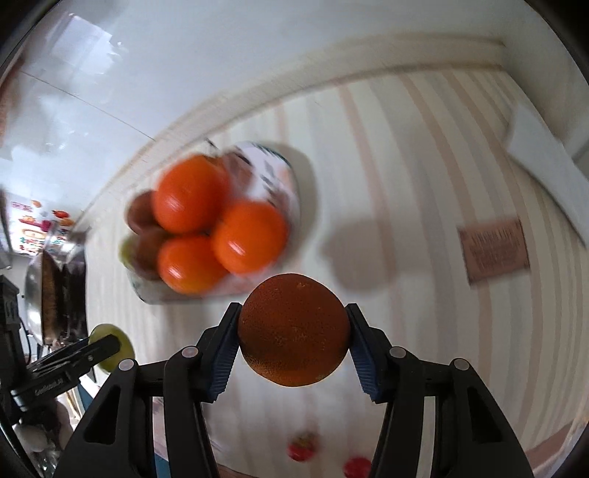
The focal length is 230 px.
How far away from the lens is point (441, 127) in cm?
16.6

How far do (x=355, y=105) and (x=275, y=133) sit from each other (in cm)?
9.7

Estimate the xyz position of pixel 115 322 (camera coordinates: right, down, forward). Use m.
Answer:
(-0.349, 0.145, 0.332)

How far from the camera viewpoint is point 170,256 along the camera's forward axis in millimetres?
178

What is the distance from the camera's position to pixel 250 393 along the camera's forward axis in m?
0.200

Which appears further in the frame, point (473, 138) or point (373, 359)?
point (473, 138)

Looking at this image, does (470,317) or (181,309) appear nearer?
(470,317)

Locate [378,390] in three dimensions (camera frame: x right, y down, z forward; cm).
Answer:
(2.8, 4.7, 6.1)

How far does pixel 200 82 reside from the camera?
20.8 cm

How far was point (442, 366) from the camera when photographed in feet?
0.213

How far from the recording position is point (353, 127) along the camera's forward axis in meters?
0.203

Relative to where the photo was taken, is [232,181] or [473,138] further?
[232,181]

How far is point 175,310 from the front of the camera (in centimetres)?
25.7

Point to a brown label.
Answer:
(494, 248)

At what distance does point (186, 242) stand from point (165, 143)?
0.215 metres

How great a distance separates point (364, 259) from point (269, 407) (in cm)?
17.2

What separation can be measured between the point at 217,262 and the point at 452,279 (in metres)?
0.193

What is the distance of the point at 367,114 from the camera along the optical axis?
0.199 meters
